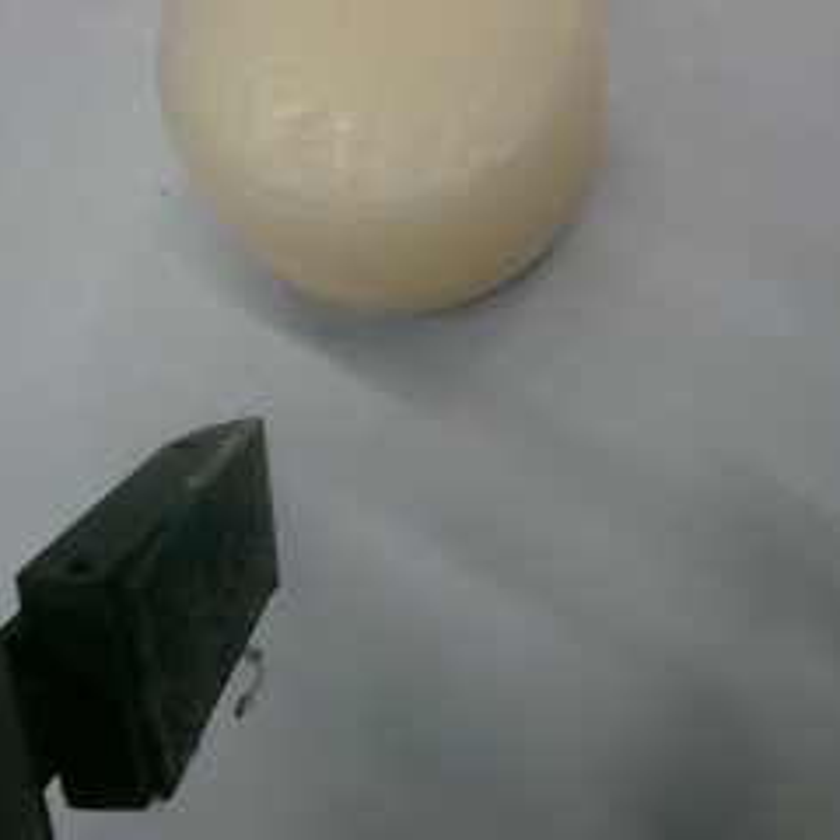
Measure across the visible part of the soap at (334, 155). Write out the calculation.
True size ≈ 5.7 cm
Edge pixels: (180, 155), (593, 155)
Size in pixels = 593 - 180 = 413 px
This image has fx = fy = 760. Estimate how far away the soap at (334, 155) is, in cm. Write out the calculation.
Distance from the camera = focal length · true size / size in pixels = 760 · 5.7 / 413 = 10.5 cm
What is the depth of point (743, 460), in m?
0.120
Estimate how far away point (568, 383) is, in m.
0.125
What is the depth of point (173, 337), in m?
0.134
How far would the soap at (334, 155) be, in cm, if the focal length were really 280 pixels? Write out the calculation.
Distance from the camera = focal length · true size / size in pixels = 280 · 5.7 / 413 = 3.9 cm
